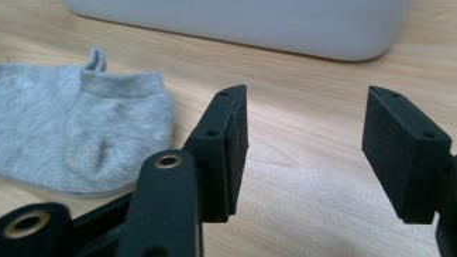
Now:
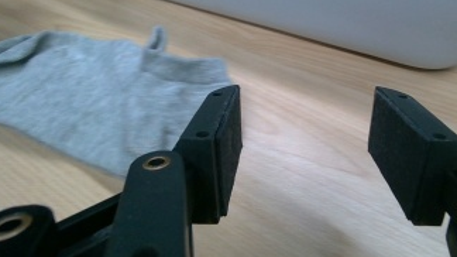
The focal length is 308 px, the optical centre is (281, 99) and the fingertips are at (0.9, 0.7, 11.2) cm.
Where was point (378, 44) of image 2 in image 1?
[308, 42]
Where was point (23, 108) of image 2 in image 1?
out of view
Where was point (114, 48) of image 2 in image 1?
[60, 73]
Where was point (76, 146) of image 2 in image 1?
[22, 169]
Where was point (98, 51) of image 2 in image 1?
[44, 78]
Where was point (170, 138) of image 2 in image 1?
[109, 151]
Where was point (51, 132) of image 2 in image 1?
out of view
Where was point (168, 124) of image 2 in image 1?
[107, 138]
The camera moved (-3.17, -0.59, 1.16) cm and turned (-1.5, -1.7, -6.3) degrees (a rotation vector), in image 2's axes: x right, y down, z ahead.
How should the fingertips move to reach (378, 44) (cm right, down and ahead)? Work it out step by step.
In image 1: (308, 42)
Lens distortion: small
Without the rotation = (308, 42) rotated by (1.5, 1.7, 6.3) degrees = (324, 37)
Disparity in x = 324 − 378 = -54 px
Pixels from centre = 324 − 281 = 43 px
Depth = (focal length × move right − pixels from centre × move ahead) / disparity = (308 × (-3.17) − 43 × 1.16) / (-54) = (-976.36 − 49.88) / (-54) = -1026.24 / (-54) = 19.0 cm
Right of the camera = (x − centre x) × depth / focal length = (378 − 281) × 19.0 / 308 = 6.0 cm
Down from the camera = (y − centre y) × depth / focal length = (44 − 99) × 19.0 / 308 = -3.4 cm
From the fingertips = (right, down, depth) − fingertips = (6.0, -3.4, 19.0) − (0.9, 0.7, 11.2) = (5.1, -4.1, 7.8) cm
Between the fingers? no
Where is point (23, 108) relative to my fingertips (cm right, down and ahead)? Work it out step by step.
In image 1: out of view, so can't triangulate
Estimated depth ≈ 16.3 cm
Right of the camera ≈ -13.8 cm
Down from the camera ≈ 0.4 cm
From the fingertips = (right, down, depth) − fingertips = (-13.8, 0.4, 16.3) − (0.9, 0.7, 11.2) = (-14.7, -0.3, 5.1) cm
Between the fingers? no
